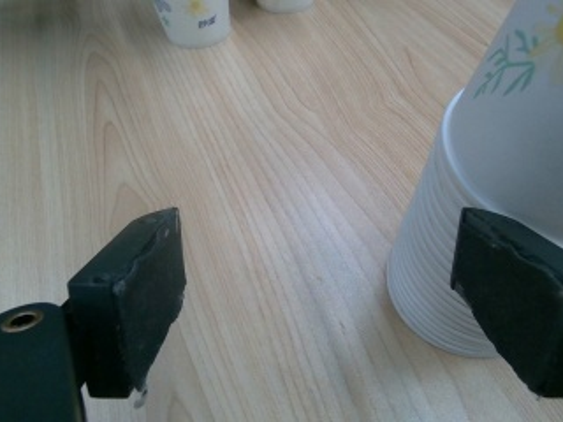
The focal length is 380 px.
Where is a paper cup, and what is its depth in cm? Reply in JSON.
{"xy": [196, 23], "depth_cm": 28.8}
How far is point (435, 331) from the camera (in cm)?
16.0
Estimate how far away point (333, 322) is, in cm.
17.8
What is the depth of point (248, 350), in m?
0.173
